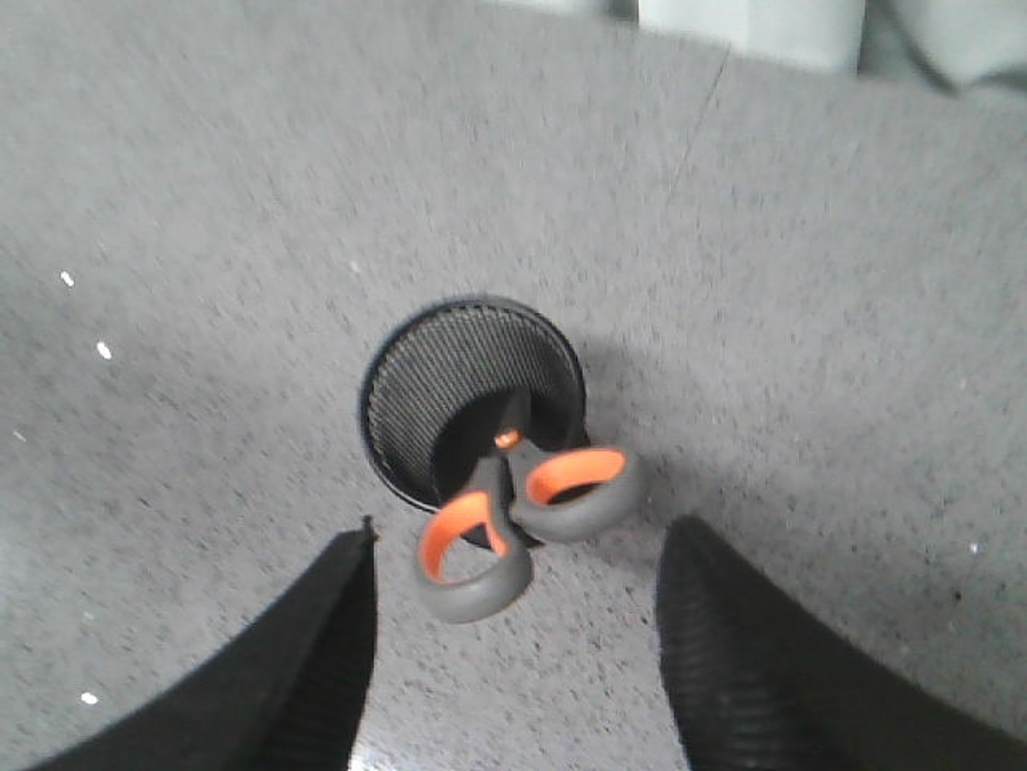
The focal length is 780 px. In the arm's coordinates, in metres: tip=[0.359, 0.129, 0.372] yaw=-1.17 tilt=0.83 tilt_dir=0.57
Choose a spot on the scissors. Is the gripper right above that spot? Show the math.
Scissors: pixel (515, 489)
Going straight down, the gripper lands at: (632, 695)
Gap right in the picture ≈ -0.025 m
Gap up in the picture ≈ 0.055 m
Picture right, in the arm's axes = (cos(yaw), sin(yaw)) = (cos(-1.17), sin(-1.17)) = (0.390, -0.921)
Picture up, in the arm's axes = (-sin(yaw), cos(yaw)) = (0.921, 0.390)
Move = gap right · picture right + gap up · picture up = -0.025 · (0.390, -0.921) + 0.055 · (0.921, 0.390) = (0.041, 0.044) m
Target = tip + move = (0.359, 0.129) + (0.041, 0.044) = (0.400, 0.173) m
Distance to move = √(0.041² + 0.044²) = 0.060 m
Lined up (within 0.02 m)? 0.060 ≥ 0.02, so no
